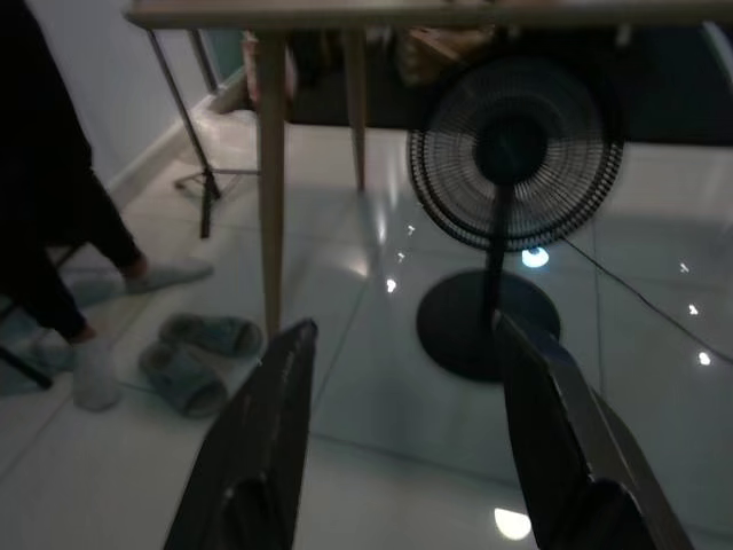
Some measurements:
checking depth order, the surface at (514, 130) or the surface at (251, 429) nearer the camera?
the surface at (251, 429)
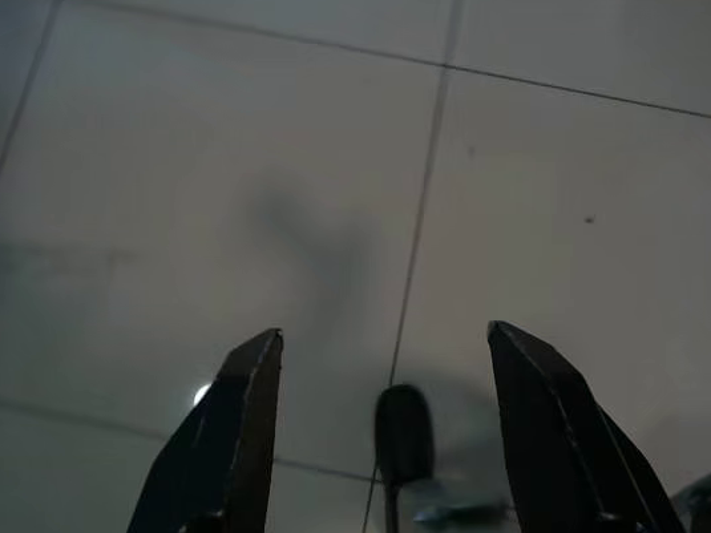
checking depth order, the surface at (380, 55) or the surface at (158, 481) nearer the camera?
the surface at (158, 481)
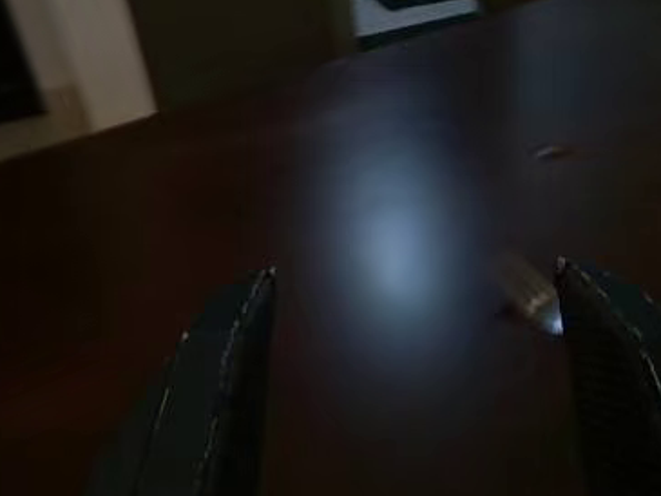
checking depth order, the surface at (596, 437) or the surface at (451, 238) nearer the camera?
the surface at (596, 437)
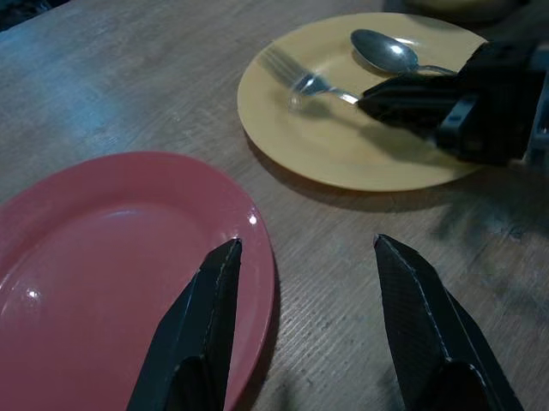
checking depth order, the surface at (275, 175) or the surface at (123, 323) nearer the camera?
the surface at (123, 323)
